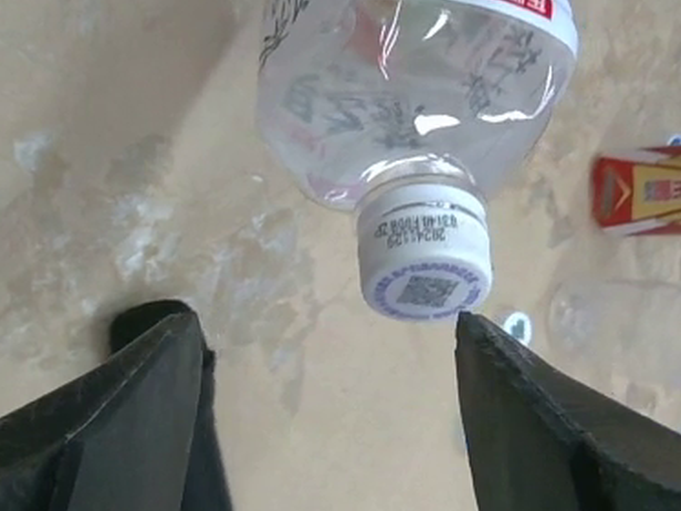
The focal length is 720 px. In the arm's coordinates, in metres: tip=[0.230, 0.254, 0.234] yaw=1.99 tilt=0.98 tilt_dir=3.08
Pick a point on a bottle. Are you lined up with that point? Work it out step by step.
Bottle: pixel (419, 55)
Going straight down, the gripper lands at: (55, 262)
Error right in the picture: about 0.030 m
Error up in the picture: about 0.061 m
Picture right, in the arm's axes = (cos(yaw), sin(yaw)) = (cos(1.99), sin(1.99)) = (-0.407, 0.913)
Picture up, in the arm's axes = (-sin(yaw), cos(yaw)) = (-0.913, -0.407)
Move = error right * picture right + error up * picture up = 0.030 * (-0.407, 0.913) + 0.061 * (-0.913, -0.407) = (-0.068, 0.003) m
Goal = tip + move = (0.230, 0.254) + (-0.068, 0.003) = (0.162, 0.257) m
Distance to move = sqrt((-0.068)^2 + 0.003^2) = 0.068 m
Lined up (within 0.02 m)? 0.068 >= 0.02, so no
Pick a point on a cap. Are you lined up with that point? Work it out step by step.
Cap: pixel (422, 234)
Going straight down, the gripper lands at: (55, 262)
Error right in the picture: about 0.022 m
Error up in the picture: about 0.020 m
Picture right, in the arm's axes = (cos(yaw), sin(yaw)) = (cos(1.99), sin(1.99)) = (-0.407, 0.913)
Picture up, in the arm's axes = (-sin(yaw), cos(yaw)) = (-0.913, -0.407)
Move = error right * picture right + error up * picture up = 0.022 * (-0.407, 0.913) + 0.020 * (-0.913, -0.407) = (-0.027, 0.012) m
Goal = tip + move = (0.230, 0.254) + (-0.027, 0.012) = (0.203, 0.266) m
Distance to move = sqrt((-0.027)^2 + 0.012^2) = 0.030 m
Lined up (within 0.02 m)? 0.030 >= 0.02, so no
